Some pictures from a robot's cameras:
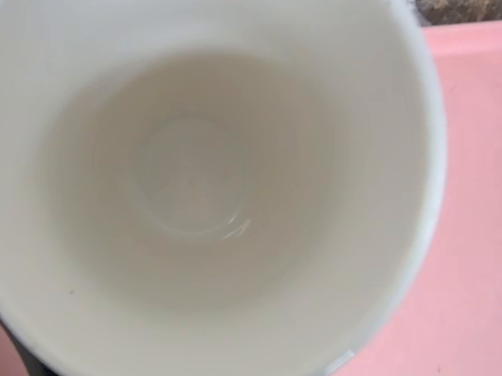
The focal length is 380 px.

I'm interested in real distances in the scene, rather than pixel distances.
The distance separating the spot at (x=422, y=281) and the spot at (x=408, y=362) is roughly 1.3 in.
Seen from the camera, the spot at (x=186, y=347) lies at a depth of 2.8 in.
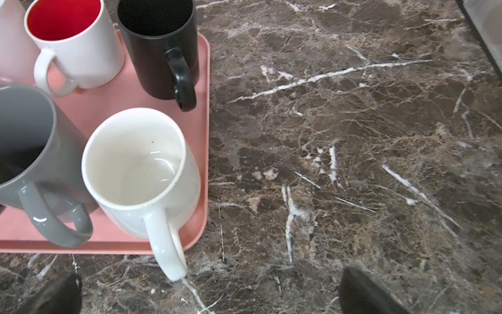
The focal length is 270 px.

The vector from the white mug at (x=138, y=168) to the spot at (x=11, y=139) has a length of 4.6 in.
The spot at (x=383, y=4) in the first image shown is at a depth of 2.6 in.
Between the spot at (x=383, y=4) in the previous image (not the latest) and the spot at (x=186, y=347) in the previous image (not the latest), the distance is 2.6 in.
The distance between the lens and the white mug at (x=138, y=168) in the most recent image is 10.9 in.
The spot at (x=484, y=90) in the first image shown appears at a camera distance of 7.9 in.
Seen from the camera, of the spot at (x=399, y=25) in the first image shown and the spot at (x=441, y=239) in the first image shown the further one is the spot at (x=441, y=239) in the first image shown.
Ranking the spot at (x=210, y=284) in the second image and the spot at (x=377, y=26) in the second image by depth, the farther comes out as the spot at (x=377, y=26) in the second image.
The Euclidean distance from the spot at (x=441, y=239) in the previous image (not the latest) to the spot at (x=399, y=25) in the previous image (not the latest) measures 5.9 in.
